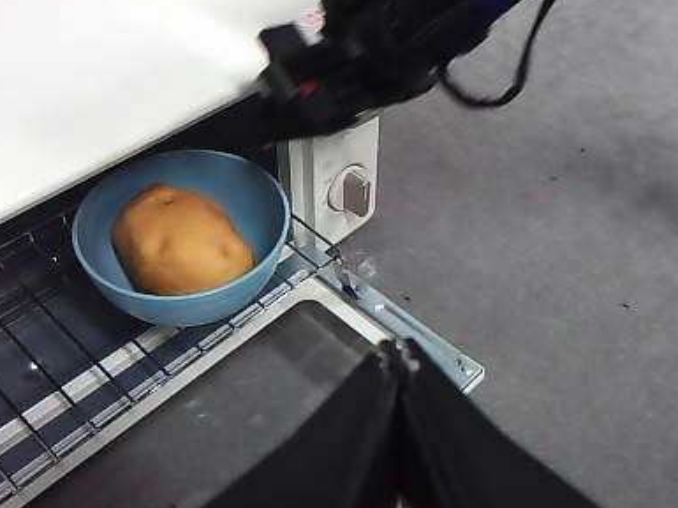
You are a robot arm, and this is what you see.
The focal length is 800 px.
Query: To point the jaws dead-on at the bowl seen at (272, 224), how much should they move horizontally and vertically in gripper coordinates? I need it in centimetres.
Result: You'd move 8.0 cm left and 11.8 cm down.
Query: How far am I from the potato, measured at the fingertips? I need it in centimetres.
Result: Looks like 35.8 cm.
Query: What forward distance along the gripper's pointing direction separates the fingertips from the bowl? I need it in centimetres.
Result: 36.5 cm.
